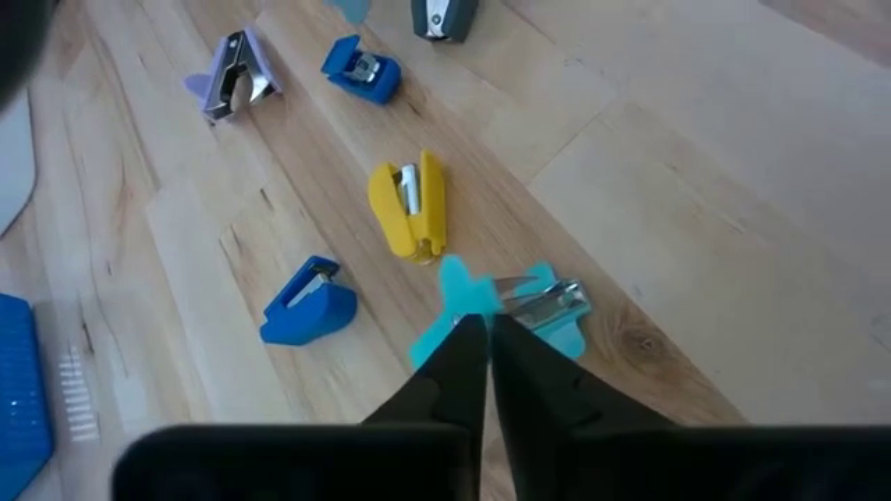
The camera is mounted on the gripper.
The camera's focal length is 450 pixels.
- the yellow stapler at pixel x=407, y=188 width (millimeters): 25
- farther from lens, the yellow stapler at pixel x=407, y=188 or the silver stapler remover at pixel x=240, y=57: silver stapler remover
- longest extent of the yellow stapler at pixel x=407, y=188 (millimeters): 37
